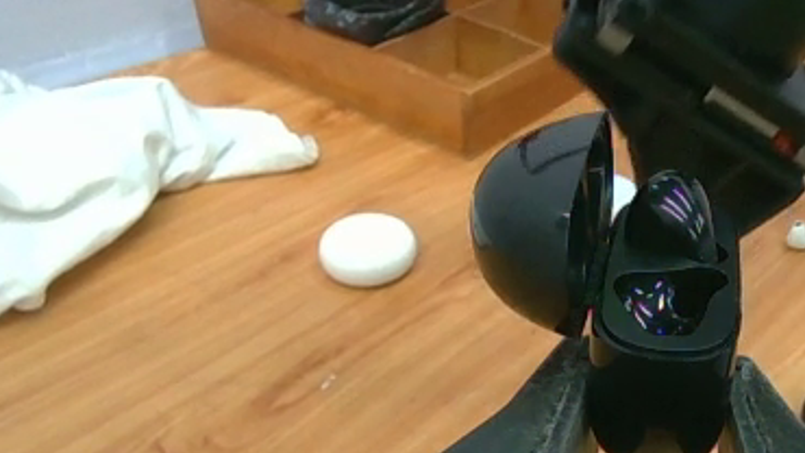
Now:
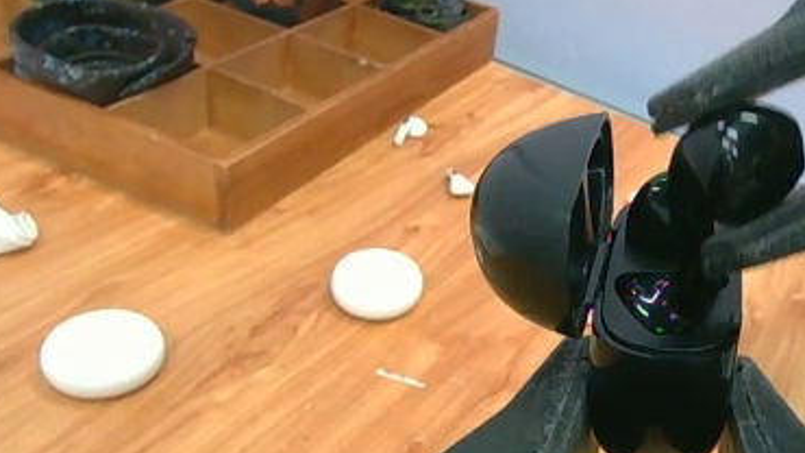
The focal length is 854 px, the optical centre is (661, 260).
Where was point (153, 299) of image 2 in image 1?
[408, 210]
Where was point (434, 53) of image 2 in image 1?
out of view
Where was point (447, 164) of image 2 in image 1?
hidden
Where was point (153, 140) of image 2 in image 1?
[410, 73]
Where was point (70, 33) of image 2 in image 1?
out of view
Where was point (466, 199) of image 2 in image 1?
hidden
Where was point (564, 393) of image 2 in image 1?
on the gripper
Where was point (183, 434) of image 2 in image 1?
[430, 320]
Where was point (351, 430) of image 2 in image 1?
hidden
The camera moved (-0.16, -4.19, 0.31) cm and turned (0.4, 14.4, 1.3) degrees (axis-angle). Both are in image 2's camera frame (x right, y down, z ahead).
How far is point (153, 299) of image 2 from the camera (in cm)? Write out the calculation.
Same point in image 1: (408, 210)
Lens distortion: small
With the camera's turn undone = (408, 210) rotated by (-0.4, -14.4, -1.3) degrees = (149, 220)
Parallax in y = 220 - 299 = -79 px
Pixels from centre = 220 - 260 = -40 px
Depth = (focal length × move down - pixels from centre × move ahead) / parallax = (854 × (-4.19) - (-40) × 0.31) / (-79) = (-3578.26 - (-12.4)) / (-79) = -3565.86 / (-79) = 45.1 cm
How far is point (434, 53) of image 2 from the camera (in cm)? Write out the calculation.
Same point in image 1: out of view, so can't triangulate
Depth by eye ≈ 66.8 cm
